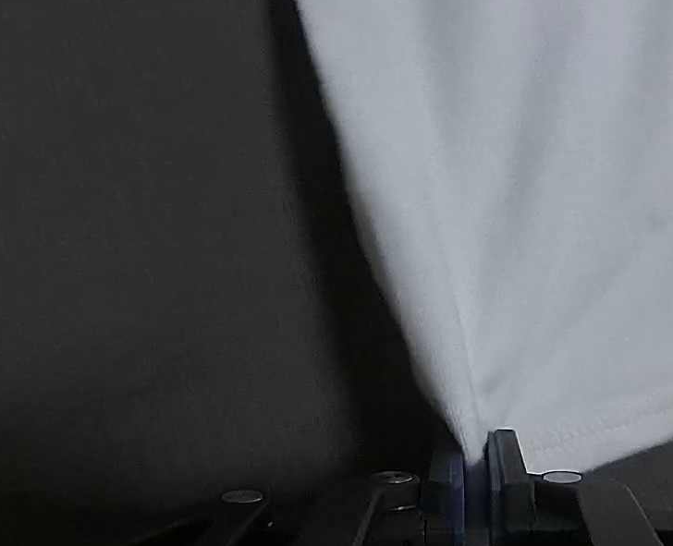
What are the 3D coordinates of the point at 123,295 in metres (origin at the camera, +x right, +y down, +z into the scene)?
(-0.064, 0.006, 0.202)

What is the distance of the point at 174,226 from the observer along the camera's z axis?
0.203 m

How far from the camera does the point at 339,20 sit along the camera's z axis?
16.9cm

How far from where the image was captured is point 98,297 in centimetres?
20.2

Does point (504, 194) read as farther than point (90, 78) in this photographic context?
No

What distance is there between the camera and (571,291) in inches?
6.54

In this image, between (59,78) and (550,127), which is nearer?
(550,127)

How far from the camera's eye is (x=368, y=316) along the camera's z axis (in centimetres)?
19.9

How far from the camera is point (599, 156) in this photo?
0.168 m

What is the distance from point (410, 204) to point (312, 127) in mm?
56

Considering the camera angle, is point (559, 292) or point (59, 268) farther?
point (59, 268)

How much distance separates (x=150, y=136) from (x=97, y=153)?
0.058 ft

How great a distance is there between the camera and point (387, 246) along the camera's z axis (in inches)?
6.34

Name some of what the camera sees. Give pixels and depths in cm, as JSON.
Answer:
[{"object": "dark grey bed cover", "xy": [12, 194], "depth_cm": 20.4}, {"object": "white long-sleeved shirt", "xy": [615, 9], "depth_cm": 17.0}]

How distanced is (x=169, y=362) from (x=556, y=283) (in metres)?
0.112

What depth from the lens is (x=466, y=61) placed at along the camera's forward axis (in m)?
0.169

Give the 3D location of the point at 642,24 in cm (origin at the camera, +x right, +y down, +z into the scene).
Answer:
(8.2, -6.9, 17.0)

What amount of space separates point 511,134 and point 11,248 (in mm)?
153
